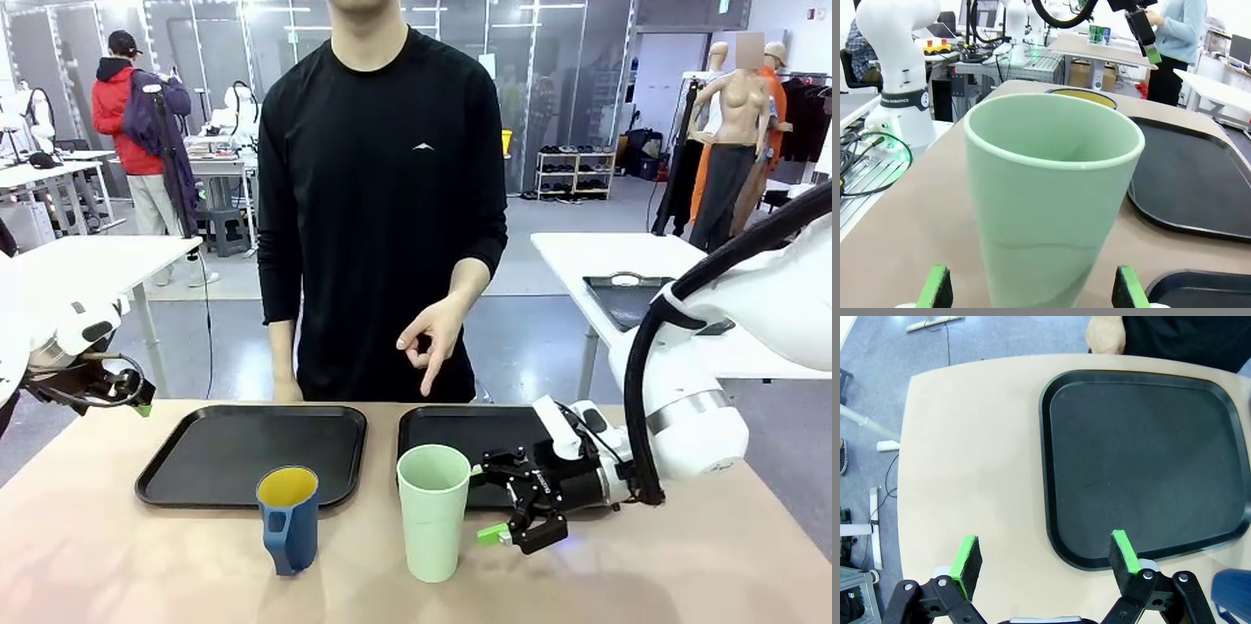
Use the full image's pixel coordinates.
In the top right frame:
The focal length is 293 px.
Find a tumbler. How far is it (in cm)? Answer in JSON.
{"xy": [1051, 224], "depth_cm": 12.1}
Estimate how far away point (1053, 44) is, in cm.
170.8
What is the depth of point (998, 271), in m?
0.159
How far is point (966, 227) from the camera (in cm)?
30.2
